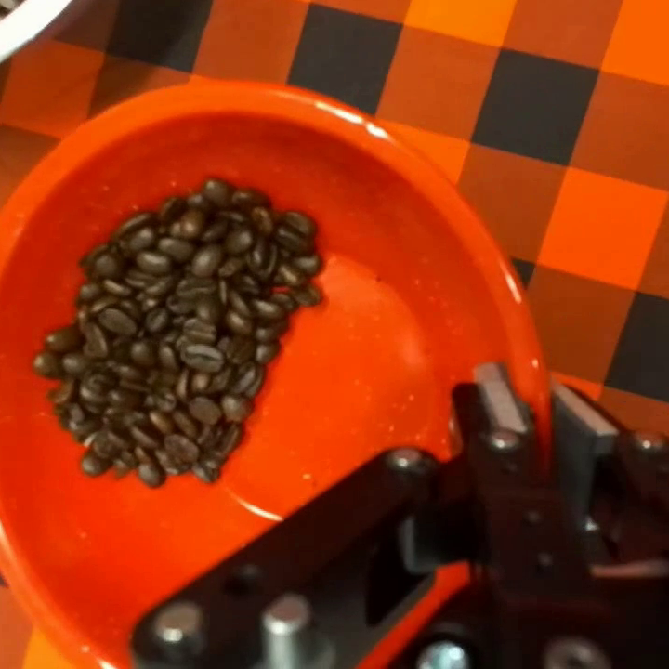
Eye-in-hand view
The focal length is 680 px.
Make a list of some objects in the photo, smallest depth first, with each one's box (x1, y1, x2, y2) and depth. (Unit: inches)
- brown coffee bean: [33, 351, 62, 378], 7.7 in
- brown coffee bean: [200, 178, 234, 207], 7.8 in
- brown coffee bean: [169, 208, 207, 240], 7.8 in
- brown coffee bean: [123, 226, 157, 256], 7.8 in
- brown coffee bean: [0, 0, 189, 224], 7.8 in
- brown coffee bean: [45, 325, 83, 354], 7.8 in
- brown coffee bean: [157, 237, 195, 263], 7.9 in
- brown coffee bean: [190, 244, 224, 278], 7.9 in
- brown coffee bean: [98, 307, 138, 336], 7.9 in
- brown coffee bean: [224, 224, 256, 255], 7.9 in
- brown coffee bean: [81, 451, 111, 478], 8.0 in
- brown coffee bean: [224, 310, 254, 335], 8.1 in
- brown coffee bean: [180, 345, 225, 374], 8.1 in
- brown coffee bean: [188, 397, 223, 426], 8.2 in
- brown coffee bean: [137, 462, 165, 489], 8.2 in
- brown coffee bean: [220, 395, 253, 423], 8.2 in

